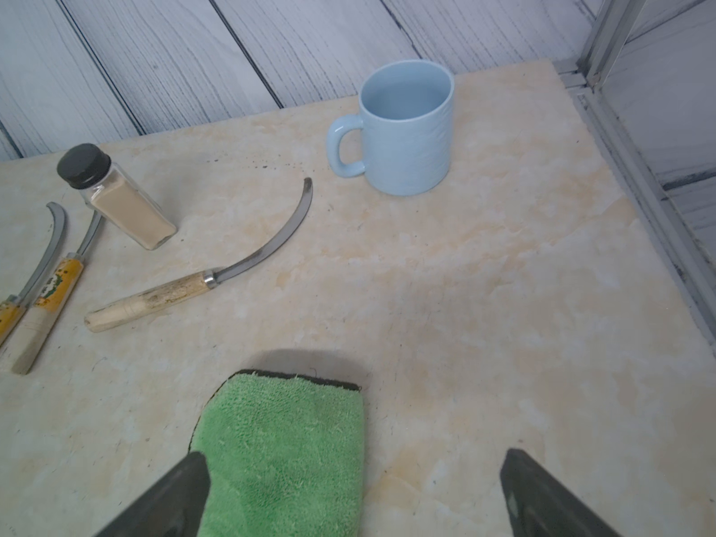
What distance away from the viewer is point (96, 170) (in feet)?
0.918

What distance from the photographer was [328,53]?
41.6 cm

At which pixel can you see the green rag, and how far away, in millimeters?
(287,447), 206 millimeters

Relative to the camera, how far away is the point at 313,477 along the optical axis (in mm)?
196

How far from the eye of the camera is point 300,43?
1.340ft

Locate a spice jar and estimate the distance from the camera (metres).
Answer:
[118, 200], 0.301 metres

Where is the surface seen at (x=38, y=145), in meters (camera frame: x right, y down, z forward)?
(-0.507, -0.181, 0.487)

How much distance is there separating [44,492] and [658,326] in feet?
1.722

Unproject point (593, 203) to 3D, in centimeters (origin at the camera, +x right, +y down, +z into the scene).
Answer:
(22.7, -5.7, 29.5)

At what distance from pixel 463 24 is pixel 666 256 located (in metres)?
0.326

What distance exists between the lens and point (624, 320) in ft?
0.794

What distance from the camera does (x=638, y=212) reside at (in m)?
0.285

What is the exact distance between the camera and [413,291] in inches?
11.06

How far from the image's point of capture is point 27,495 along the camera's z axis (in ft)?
0.813

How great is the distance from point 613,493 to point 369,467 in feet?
0.538

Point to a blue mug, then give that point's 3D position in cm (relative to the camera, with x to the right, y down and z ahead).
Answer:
(402, 130), at (3.9, -11.3, 27.3)

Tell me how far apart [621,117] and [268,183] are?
431 millimetres

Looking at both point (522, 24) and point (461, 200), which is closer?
point (461, 200)

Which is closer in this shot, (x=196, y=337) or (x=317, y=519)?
(x=317, y=519)

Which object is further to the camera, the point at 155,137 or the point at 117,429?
the point at 155,137
